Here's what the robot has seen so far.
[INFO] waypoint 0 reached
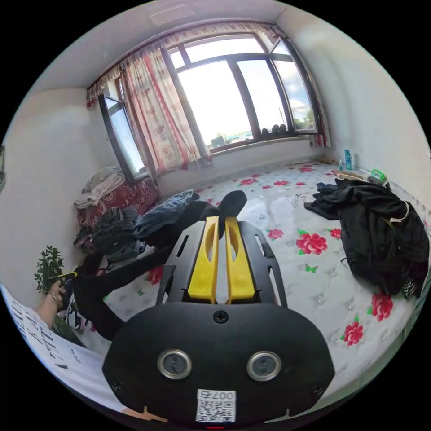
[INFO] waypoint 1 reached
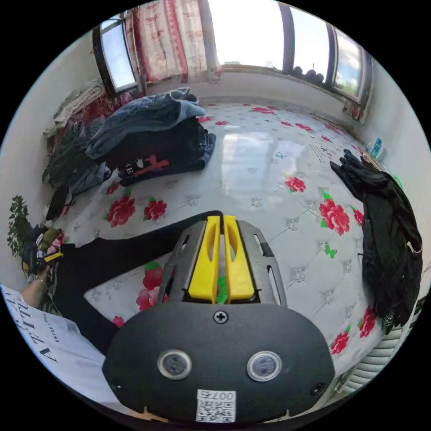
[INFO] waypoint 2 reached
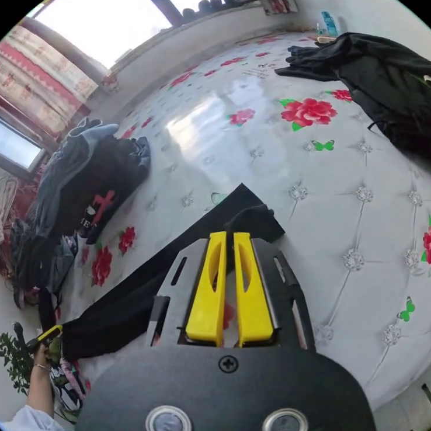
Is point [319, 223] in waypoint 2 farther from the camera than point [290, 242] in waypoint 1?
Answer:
No
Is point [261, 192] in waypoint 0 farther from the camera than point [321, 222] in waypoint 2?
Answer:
Yes
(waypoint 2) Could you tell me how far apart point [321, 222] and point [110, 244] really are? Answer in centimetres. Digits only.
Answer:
66.0
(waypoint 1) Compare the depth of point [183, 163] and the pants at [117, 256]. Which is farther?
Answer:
point [183, 163]
